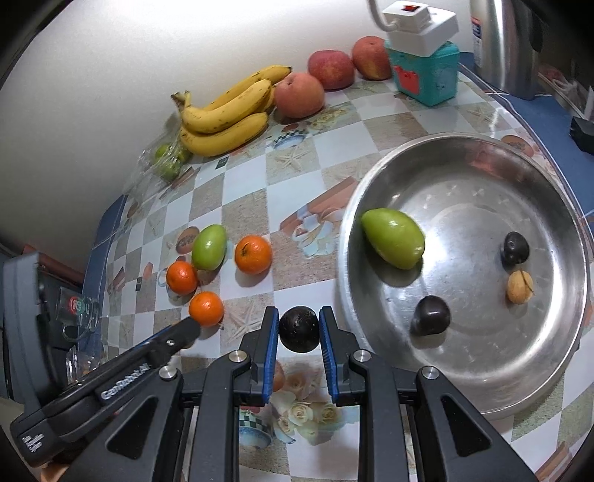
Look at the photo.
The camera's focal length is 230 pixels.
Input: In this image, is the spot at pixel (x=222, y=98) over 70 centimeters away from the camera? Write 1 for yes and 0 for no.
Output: 0
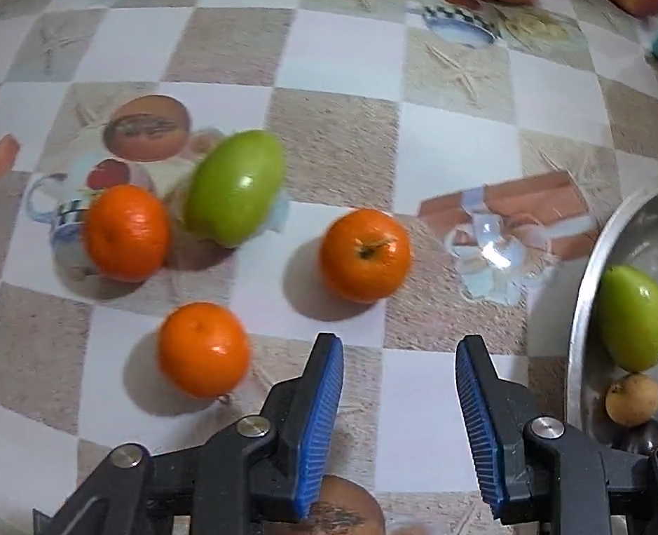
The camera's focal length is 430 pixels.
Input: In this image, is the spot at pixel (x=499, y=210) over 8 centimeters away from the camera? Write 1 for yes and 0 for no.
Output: 1
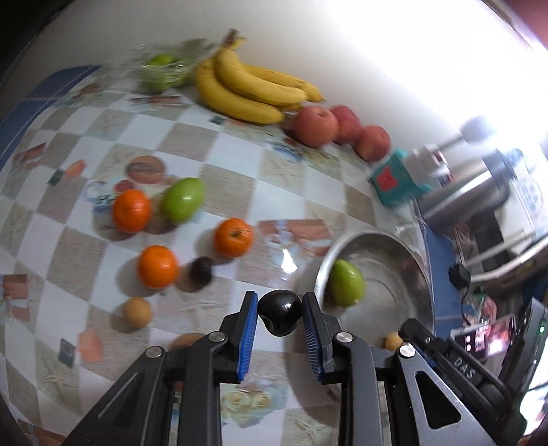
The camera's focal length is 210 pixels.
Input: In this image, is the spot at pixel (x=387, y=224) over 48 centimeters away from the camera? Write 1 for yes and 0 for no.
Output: 0
